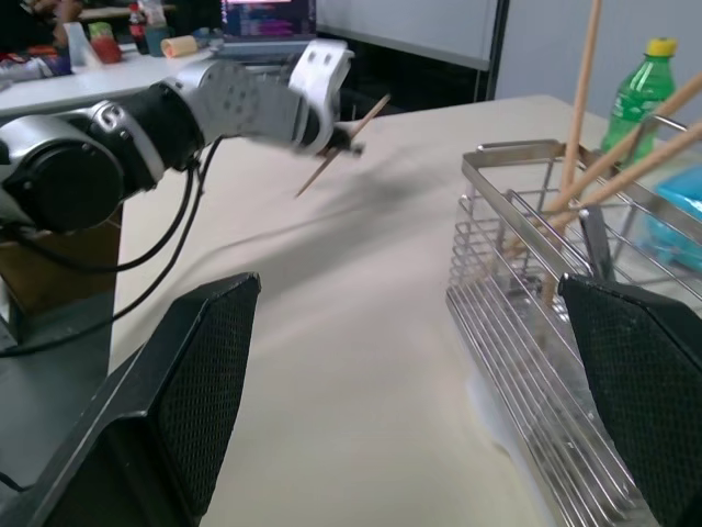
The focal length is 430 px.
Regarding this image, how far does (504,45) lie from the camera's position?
1.066 metres

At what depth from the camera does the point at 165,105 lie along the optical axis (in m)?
0.313

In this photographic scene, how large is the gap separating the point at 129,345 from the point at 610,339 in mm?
355

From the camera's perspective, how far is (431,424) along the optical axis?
11.34 inches

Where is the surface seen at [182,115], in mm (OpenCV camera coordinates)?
(-124, -109, 322)

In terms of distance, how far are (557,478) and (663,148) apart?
0.599 feet

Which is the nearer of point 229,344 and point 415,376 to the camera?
point 229,344

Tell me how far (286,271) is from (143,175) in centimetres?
16.5

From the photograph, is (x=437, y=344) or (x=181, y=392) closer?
(x=181, y=392)

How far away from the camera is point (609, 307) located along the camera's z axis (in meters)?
0.082

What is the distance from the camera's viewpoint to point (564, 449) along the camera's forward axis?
23.8cm

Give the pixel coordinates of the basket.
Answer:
(536,320)

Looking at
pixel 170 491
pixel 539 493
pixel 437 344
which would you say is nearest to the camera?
pixel 170 491

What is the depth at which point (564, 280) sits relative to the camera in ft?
0.332

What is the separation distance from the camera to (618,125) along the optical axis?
53.6 cm

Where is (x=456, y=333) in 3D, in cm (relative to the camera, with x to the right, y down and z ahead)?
(8.9, 5.8, 35.4)

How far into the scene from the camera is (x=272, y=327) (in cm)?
36.4

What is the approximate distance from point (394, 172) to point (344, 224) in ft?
0.489
